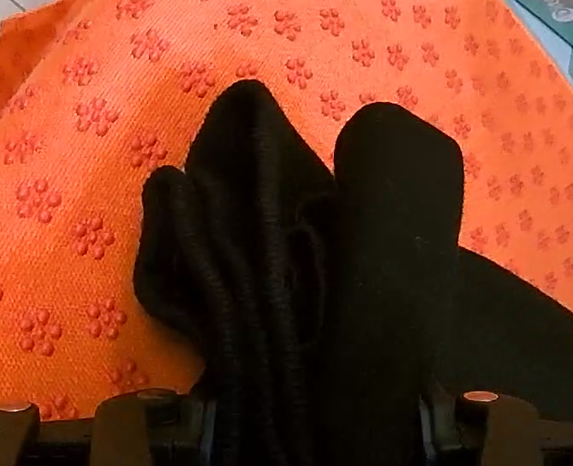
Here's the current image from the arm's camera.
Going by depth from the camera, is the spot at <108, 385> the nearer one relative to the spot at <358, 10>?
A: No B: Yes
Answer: B
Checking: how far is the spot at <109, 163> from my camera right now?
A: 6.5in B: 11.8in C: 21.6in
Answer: A
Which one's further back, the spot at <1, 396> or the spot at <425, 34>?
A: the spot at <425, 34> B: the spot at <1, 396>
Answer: A
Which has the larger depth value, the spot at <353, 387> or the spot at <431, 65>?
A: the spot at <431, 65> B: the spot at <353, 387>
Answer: A
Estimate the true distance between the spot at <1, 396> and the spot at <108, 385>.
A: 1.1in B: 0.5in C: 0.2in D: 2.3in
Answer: A
